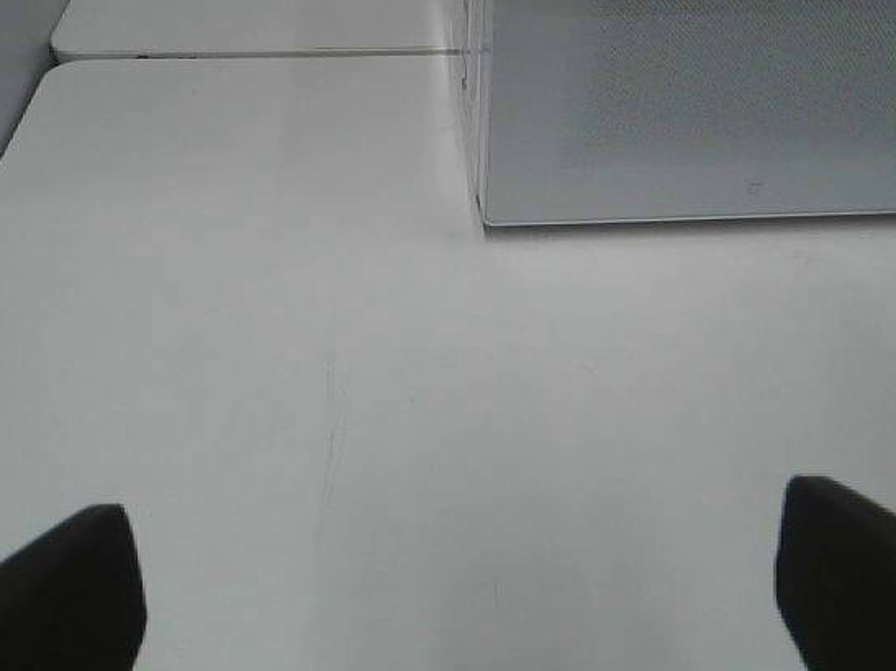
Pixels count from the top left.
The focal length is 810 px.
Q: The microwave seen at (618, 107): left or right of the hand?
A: Looks like right.
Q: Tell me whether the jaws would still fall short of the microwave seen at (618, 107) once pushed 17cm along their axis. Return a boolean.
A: true
